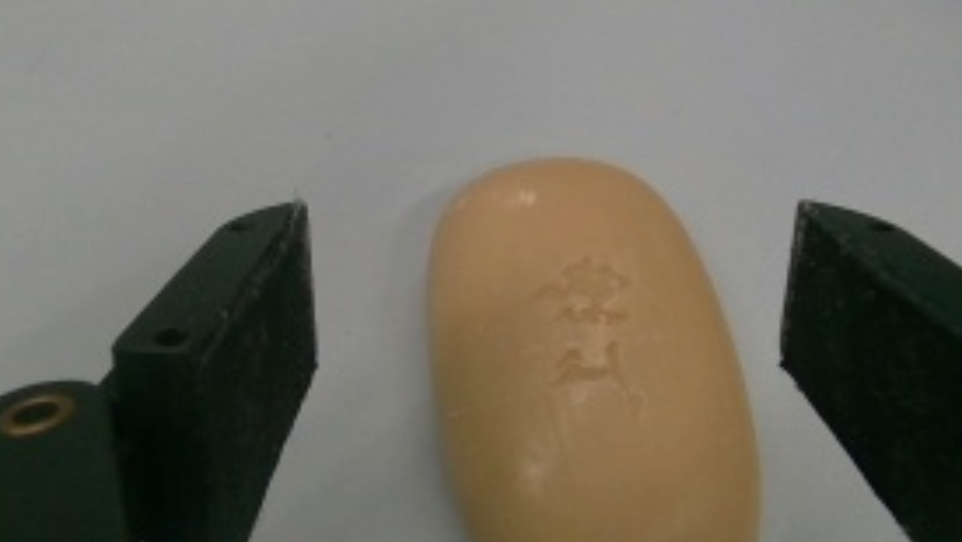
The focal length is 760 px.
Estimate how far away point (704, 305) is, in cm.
14.4
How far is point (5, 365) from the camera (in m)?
0.15
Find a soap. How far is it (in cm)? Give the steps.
Pixel: (592, 396)
Endpoints: (437, 425), (739, 365)
Span in the image = sqrt((739 - 437)^2 + (425 - 365)^2) = 308 px
Real span: about 5.6 cm
Distance = focal length * real span / span in the image = 760 * 5.6 / 308 = 13.8 cm
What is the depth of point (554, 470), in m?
0.13
